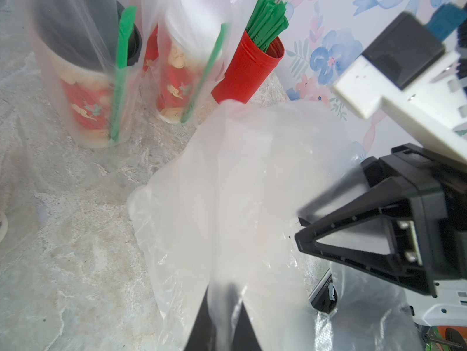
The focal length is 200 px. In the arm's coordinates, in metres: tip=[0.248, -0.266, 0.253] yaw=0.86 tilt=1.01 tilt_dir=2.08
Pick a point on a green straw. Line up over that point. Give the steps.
Green straw: at (129, 13)
Spot straight below the gripper: (146, 284)
Error right in the image ~ -0.074 m
Error up in the image ~ 0.162 m
Image right, in the arm's axes = (cos(yaw), sin(yaw)) = (cos(0.86), sin(0.86)) = (0.652, 0.758)
Image up, in the arm's axes = (-sin(yaw), cos(yaw)) = (-0.758, 0.652)
Move = error right * image right + error up * image up = -0.074 * (0.652, 0.758) + 0.162 * (-0.758, 0.652) = (-0.171, 0.050) m
Goal = tip + move = (0.248, -0.266) + (-0.171, 0.050) = (0.077, -0.216) m
Length of the move = sqrt((-0.171)**2 + 0.050**2) = 0.178 m
Lined up already (within 0.02 m)? 0.178 >= 0.02, so no
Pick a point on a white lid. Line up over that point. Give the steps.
White lid: at (193, 17)
Spot straight below the gripper: (146, 284)
Error right in the image ~ -0.022 m (as if seen from straight overhead; perspective puts the point's pixel right of the landing spot)
Error up in the image ~ 0.260 m
Image right, in the arm's axes = (cos(yaw), sin(yaw)) = (cos(0.86), sin(0.86)) = (0.652, 0.758)
Image up, in the arm's axes = (-sin(yaw), cos(yaw)) = (-0.758, 0.652)
Move = error right * image right + error up * image up = -0.022 * (0.652, 0.758) + 0.260 * (-0.758, 0.652) = (-0.211, 0.153) m
Goal = tip + move = (0.248, -0.266) + (-0.211, 0.153) = (0.037, -0.113) m
Length of the move = sqrt((-0.211)**2 + 0.153**2) = 0.261 m
Lined up already (within 0.02 m)? 0.261 >= 0.02, so no
